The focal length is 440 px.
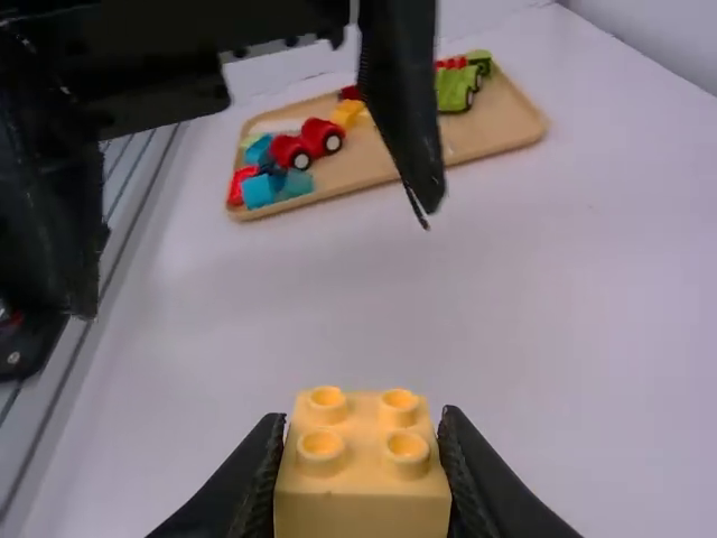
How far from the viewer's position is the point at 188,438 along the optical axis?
0.325 m

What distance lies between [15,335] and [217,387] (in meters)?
0.196

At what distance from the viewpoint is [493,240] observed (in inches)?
15.31

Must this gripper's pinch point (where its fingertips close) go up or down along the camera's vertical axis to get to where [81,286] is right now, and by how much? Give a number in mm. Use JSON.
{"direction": "up", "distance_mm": 32}

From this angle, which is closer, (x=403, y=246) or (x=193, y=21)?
(x=193, y=21)

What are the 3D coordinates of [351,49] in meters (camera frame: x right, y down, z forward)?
(-0.014, -0.367, 0.715)

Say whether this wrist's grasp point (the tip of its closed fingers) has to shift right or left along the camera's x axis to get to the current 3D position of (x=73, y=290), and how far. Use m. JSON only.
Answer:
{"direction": "left", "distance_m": 0.070}

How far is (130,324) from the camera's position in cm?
43.2

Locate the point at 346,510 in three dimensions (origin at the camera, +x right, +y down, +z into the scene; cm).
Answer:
(-0.2, 4.0, 7.5)

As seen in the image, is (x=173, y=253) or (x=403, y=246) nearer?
(x=403, y=246)

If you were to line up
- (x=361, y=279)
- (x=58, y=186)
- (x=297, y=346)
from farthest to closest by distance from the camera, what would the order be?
(x=361, y=279)
(x=297, y=346)
(x=58, y=186)

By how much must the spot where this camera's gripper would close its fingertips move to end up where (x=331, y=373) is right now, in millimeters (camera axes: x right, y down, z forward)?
(-23, 41, 239)

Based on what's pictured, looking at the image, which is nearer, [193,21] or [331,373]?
[193,21]

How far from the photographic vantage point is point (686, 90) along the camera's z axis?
1.551 feet

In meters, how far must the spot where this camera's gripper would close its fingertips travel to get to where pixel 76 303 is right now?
0.076

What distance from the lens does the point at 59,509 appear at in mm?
311

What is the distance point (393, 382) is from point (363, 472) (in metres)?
0.243

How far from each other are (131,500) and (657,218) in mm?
455

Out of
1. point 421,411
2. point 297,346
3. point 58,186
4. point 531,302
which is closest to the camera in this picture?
point 421,411

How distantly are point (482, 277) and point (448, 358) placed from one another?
0.267 ft

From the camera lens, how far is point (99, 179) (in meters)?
0.141

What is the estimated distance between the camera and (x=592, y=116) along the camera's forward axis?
0.482 meters

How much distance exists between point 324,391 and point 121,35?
0.128 meters

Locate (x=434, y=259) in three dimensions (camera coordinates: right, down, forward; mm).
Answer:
(66, -13, 390)

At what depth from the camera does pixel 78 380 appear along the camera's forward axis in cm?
39.3

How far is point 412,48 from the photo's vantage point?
115 millimetres
